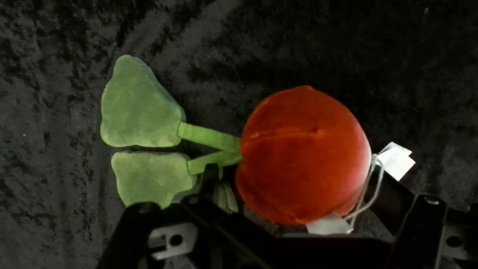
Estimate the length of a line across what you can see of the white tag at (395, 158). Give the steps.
Actual span ≈ 2.4 cm
Edges: (383, 148), (408, 170)
Span in the image = √((408 − 383)² + (170 − 148)²) = 33 px
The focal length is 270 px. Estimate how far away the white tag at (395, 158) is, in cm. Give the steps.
Distance = focal length × actual span ÷ span in the image = 270 × 2.4 ÷ 33 = 19.6 cm
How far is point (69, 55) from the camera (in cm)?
21.4
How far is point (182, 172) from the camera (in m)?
0.20
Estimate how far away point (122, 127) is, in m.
0.20
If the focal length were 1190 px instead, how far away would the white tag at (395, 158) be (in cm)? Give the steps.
Distance = focal length × actual span ÷ span in the image = 1190 × 2.4 ÷ 33 = 86.5 cm
